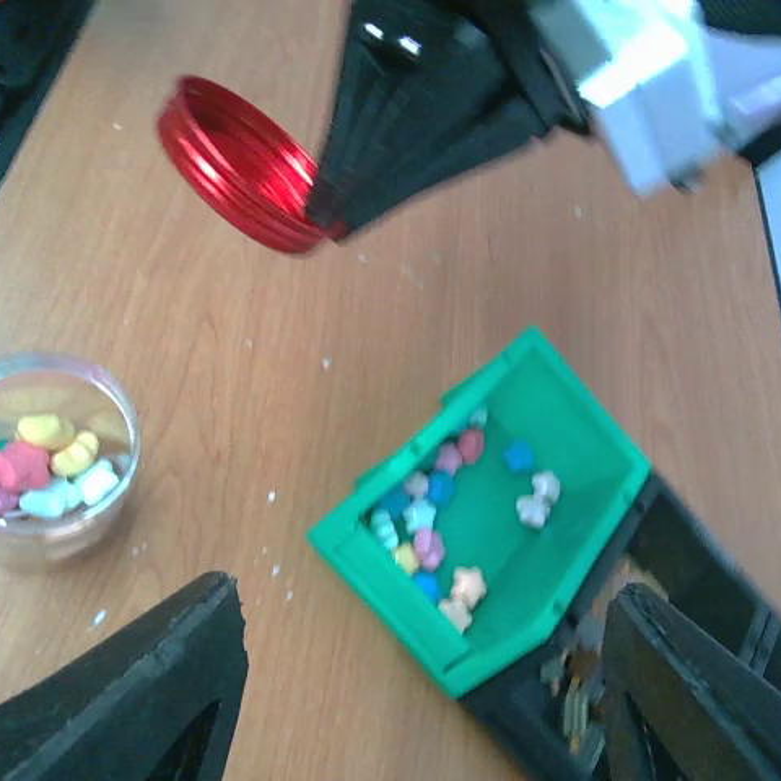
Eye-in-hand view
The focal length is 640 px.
**Question:** Estimate the green plastic bin's real width, not how big it looks in the image. Measure in centimetres.
**Answer:** 12

**Question:** Can you tell how far the green plastic bin is from the camera? Measure in centimetres.
**Answer:** 42

**Question:** What size is the green plastic bin along its longest edge? Measure in centimetres.
**Answer:** 18

**Question:** How far does the red lid lie from the point of view of this shot? Measure in centimetres.
**Answer:** 17

